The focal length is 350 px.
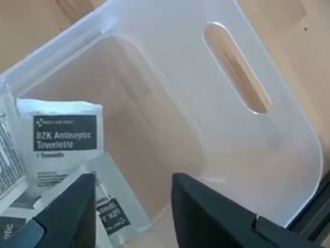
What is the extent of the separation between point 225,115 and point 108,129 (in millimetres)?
74

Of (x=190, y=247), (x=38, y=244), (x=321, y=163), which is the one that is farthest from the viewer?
(x=321, y=163)

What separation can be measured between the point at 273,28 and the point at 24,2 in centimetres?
19.4

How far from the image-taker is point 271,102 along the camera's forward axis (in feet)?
0.626

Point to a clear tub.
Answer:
(269, 146)

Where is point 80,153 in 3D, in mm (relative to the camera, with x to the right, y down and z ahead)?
(-48, 17, 193)

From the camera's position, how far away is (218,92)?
0.220 m

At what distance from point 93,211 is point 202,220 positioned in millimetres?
28

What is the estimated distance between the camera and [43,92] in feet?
0.658

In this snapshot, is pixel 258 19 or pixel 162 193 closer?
pixel 162 193

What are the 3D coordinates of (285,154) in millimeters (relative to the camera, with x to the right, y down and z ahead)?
(64, 17, 200)

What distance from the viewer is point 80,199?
0.269ft

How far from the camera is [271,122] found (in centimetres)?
19.9

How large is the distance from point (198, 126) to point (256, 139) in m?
0.050

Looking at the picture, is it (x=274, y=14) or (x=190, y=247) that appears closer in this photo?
(x=190, y=247)

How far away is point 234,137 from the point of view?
0.757 feet

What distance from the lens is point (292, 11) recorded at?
30.5 cm

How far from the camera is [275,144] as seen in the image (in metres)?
0.203
